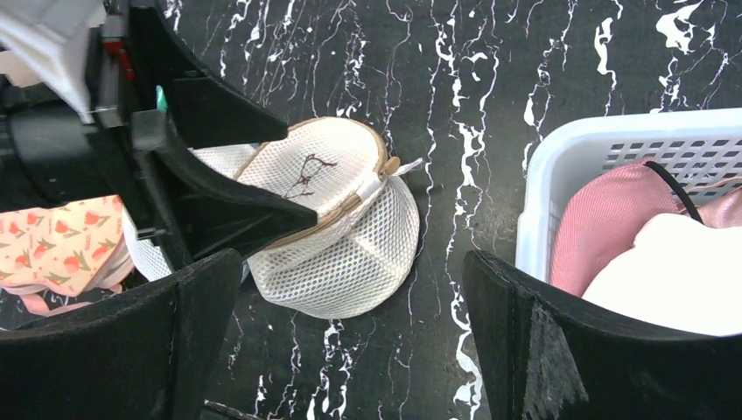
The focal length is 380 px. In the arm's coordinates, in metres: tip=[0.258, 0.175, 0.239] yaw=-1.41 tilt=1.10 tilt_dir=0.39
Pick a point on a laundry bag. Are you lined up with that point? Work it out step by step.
Laundry bag: at (331, 270)
Where the gripper would land, going straight down: (452, 271)
Gap right in the image ≈ -0.083 m
Gap up in the image ≈ -0.001 m
Image right, in the arm's axes = (cos(yaw), sin(yaw)) = (cos(-1.41), sin(-1.41)) = (0.160, -0.987)
Image up, in the arm's axes = (-sin(yaw), cos(yaw)) = (0.987, 0.160)
Move = gap right · image right + gap up · image up = -0.083 · (0.160, -0.987) + (-0.001) · (0.987, 0.160) = (-0.014, 0.082) m
Target = tip + move = (0.258, 0.175) + (-0.014, 0.082) = (0.244, 0.257) m
Distance to move = √((-0.014)² + 0.082²) = 0.083 m
Lined up (within 0.02 m)? 0.083 ≥ 0.02, so no
